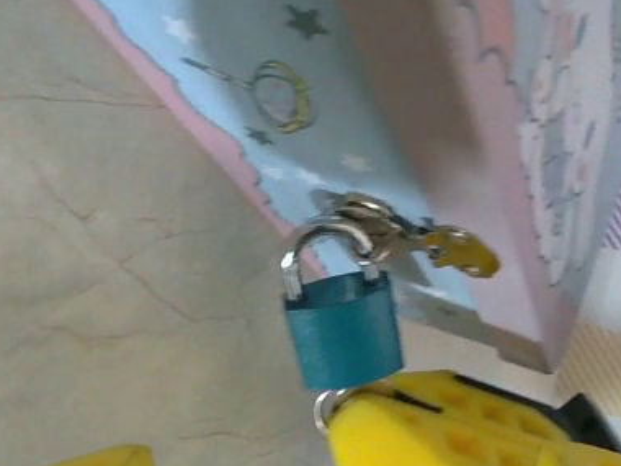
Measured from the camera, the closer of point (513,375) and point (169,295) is point (169,295).
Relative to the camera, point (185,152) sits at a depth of 14.8 centimeters.
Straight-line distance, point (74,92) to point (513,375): 41.7 centimeters.
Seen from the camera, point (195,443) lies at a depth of 17.4 centimeters.
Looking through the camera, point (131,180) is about 13.6 centimeters away.
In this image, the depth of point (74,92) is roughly 12.1 centimeters.
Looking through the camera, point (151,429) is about 15.8 centimeters away.
